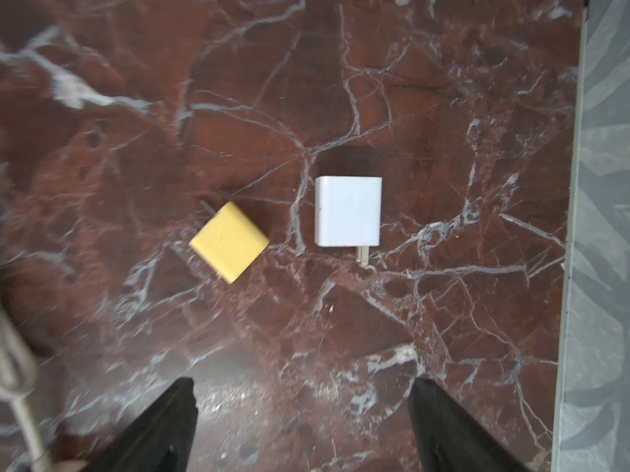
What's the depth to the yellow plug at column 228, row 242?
7.6 inches.
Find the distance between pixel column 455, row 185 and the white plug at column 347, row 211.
4.6 inches.
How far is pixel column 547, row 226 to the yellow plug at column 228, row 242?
12.0 inches.
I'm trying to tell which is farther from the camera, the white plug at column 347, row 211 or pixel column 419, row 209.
Pixel column 419, row 209.
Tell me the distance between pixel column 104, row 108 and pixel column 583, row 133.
19.2 inches.
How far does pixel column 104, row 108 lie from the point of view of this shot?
7.6 inches.
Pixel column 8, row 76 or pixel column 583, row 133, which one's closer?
Pixel column 8, row 76.
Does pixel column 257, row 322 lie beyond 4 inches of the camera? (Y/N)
Y.
